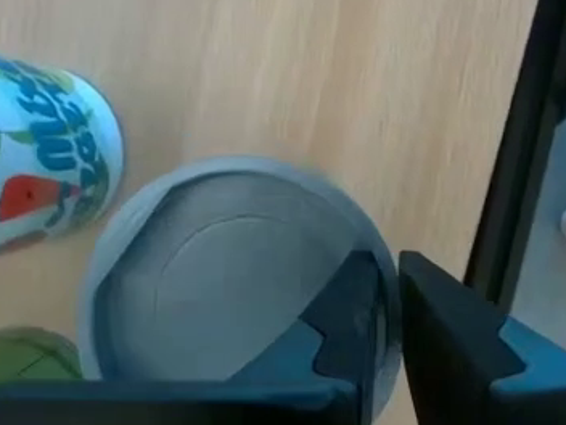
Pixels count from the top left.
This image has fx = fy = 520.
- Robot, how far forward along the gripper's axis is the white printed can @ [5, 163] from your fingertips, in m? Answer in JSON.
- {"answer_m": 0.021}
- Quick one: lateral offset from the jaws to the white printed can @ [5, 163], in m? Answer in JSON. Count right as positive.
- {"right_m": -0.088}
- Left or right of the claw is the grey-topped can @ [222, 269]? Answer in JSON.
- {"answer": "left"}
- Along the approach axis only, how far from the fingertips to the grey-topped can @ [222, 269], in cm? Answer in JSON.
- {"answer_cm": 0.6}
